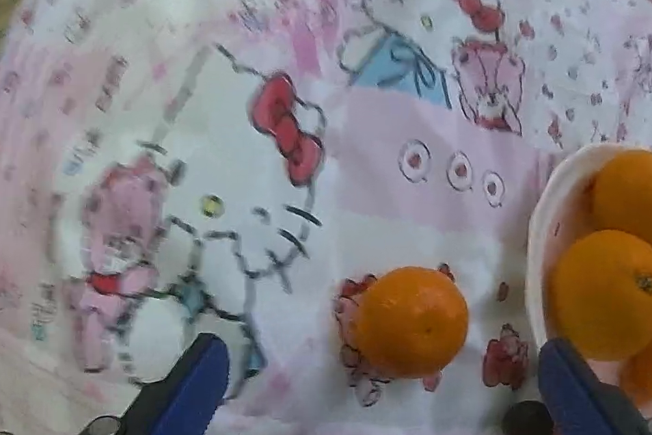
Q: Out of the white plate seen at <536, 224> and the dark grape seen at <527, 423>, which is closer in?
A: the dark grape
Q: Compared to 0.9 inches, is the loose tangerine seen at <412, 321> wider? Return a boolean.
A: true
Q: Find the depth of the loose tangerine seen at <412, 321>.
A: about 5.7 inches
